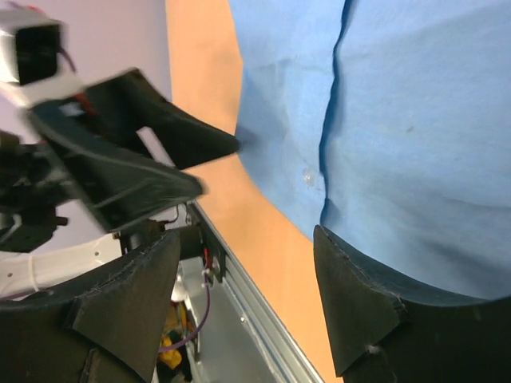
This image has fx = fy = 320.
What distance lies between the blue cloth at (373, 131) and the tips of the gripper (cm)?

9.0 cm.

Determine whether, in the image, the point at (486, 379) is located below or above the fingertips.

Below.

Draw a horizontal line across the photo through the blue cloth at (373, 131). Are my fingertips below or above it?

Below.

